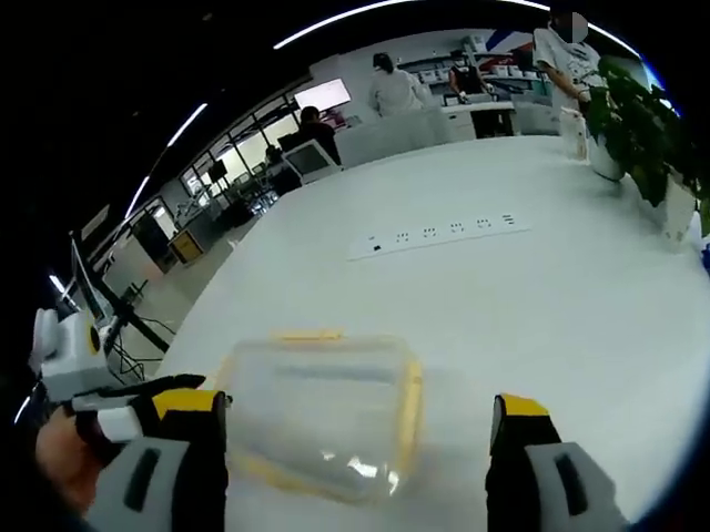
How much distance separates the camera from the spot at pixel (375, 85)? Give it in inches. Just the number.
60.9

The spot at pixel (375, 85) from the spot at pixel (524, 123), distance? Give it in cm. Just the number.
191.1

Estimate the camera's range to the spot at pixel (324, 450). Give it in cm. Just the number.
16.4

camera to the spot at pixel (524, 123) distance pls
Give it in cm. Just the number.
179.2

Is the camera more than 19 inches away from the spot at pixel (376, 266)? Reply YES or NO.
NO.

